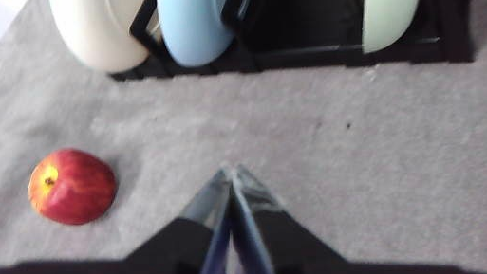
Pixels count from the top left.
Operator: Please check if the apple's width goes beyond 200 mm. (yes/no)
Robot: no
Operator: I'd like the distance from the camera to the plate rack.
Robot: About 407 mm from the camera.
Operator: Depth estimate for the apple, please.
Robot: Around 389 mm.
